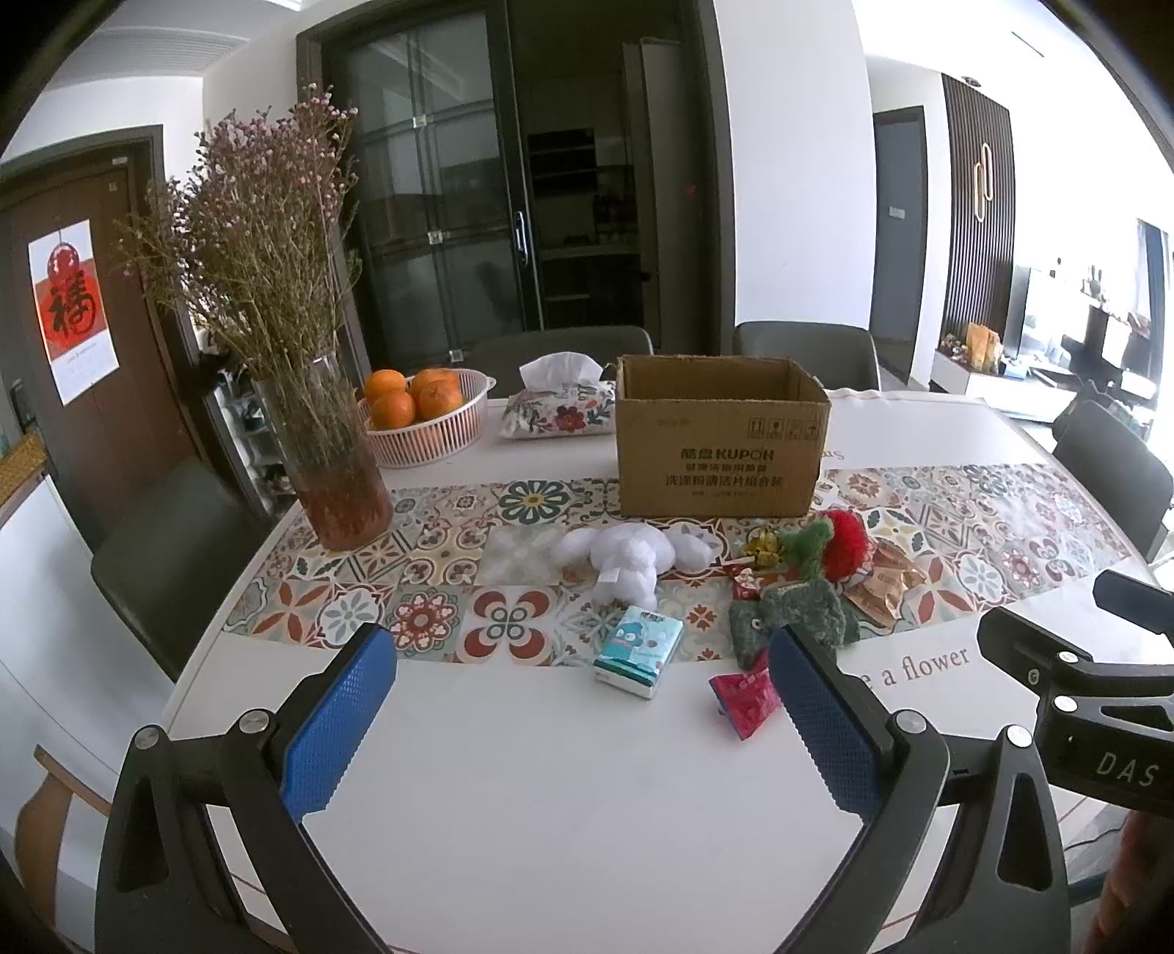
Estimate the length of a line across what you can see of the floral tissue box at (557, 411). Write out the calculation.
True span ~ 7.5 cm
Opposite edges: (556, 390), (560, 436)
Apparent span = sqrt((560 - 556)**2 + (436 - 390)**2) = 46 px
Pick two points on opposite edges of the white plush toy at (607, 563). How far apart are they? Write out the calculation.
True span ~ 15.0 cm
Opposite edges: (553, 560), (701, 570)
Apparent span = sqrt((701 - 553)**2 + (570 - 560)**2) = 148 px
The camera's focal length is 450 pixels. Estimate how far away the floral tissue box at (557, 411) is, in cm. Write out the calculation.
Depth = focal length * true span / apparent span = 450 * 7.5 / 46 = 73.4 cm
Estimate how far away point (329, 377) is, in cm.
43.6
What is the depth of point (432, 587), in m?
0.47
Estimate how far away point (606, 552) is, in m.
0.42
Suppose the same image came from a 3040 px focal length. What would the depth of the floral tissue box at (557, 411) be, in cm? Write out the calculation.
Depth = focal length * true span / apparent span = 3040 * 7.5 / 46 = 495.7 cm
